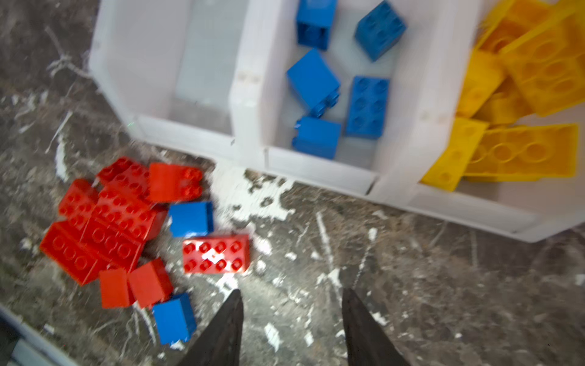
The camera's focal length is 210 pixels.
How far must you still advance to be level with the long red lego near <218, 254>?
0.089 m.
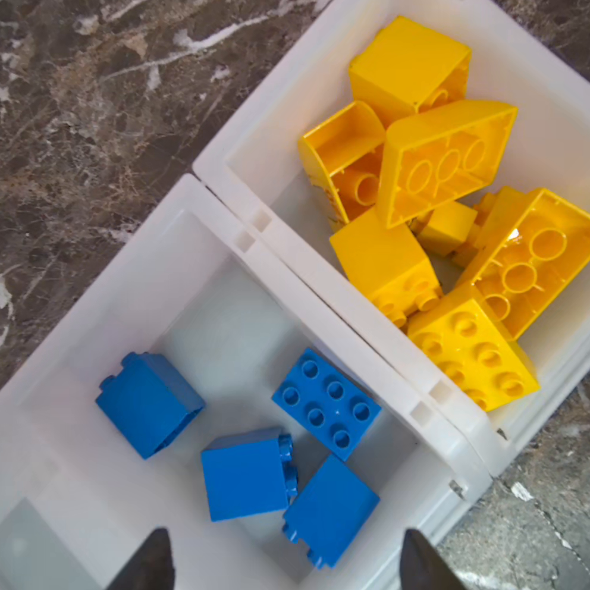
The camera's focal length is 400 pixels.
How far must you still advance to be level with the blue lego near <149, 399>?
0.097 m.
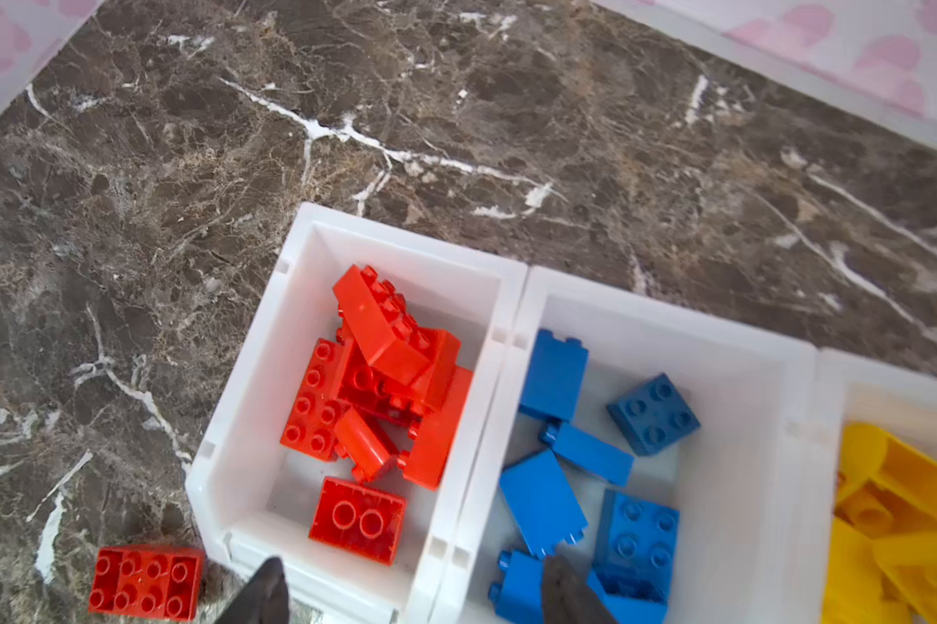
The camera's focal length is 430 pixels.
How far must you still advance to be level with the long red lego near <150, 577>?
0.095 m.
